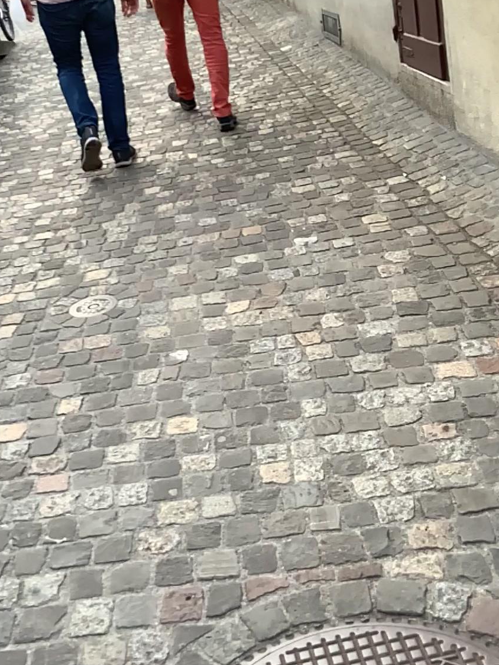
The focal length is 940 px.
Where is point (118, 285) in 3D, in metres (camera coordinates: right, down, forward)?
(-0.51, -0.18, 3.67)

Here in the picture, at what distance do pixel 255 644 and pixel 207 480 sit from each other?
58 centimetres

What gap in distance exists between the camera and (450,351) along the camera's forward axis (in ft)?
9.36

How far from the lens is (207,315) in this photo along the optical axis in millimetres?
3306

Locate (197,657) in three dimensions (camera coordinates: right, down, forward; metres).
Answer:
(-0.10, 0.65, 1.94)

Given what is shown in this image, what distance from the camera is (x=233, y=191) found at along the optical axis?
4.49m

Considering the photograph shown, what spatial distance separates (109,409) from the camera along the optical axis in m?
2.85

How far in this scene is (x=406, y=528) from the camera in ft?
7.19

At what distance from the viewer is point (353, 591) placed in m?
2.05

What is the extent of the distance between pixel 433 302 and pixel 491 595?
1.33 meters

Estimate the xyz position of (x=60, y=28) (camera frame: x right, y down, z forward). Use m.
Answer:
(-0.98, -1.58, 4.75)

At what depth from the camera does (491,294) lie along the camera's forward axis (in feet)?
10.3

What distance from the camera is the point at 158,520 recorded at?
2.35m

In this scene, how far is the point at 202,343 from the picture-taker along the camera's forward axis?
10.3ft
